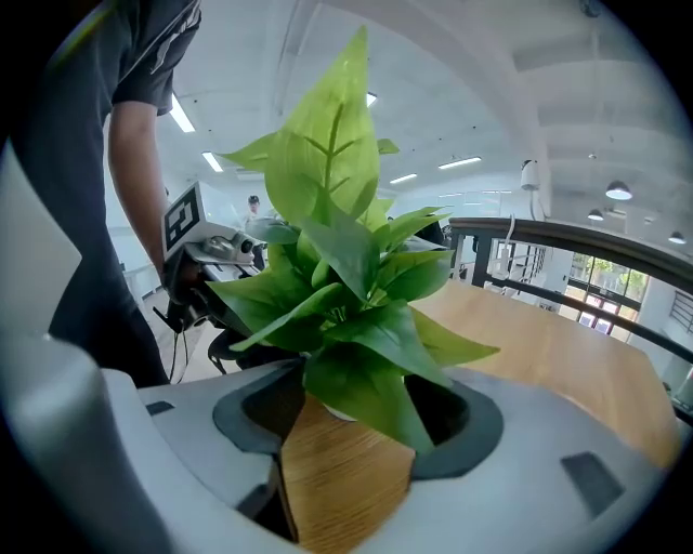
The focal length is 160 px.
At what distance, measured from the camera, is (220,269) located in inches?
5.57

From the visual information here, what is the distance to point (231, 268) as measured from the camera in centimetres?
16.2

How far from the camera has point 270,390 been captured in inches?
2.57

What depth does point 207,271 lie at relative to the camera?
12.7 centimetres

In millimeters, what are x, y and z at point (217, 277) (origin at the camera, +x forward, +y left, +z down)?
(128, 123, -1)

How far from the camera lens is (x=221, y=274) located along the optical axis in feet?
0.451

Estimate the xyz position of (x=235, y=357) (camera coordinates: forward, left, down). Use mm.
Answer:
(135, 114, 80)

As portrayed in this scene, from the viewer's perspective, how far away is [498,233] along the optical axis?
48.6cm

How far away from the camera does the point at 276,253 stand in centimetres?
10.4

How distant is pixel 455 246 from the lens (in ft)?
2.235

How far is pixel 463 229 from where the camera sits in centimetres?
61.9
